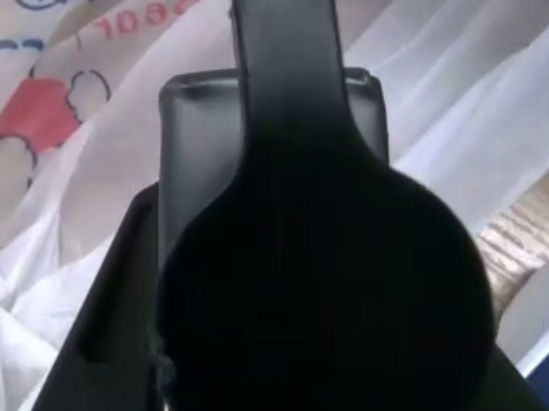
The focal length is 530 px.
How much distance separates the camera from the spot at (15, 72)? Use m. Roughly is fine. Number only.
0.22

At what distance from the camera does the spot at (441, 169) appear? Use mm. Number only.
190

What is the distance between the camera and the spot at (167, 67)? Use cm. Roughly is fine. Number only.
23

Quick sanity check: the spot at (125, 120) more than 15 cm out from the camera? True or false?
True

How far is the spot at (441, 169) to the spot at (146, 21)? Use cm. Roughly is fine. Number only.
14

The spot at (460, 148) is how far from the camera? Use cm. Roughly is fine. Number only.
19

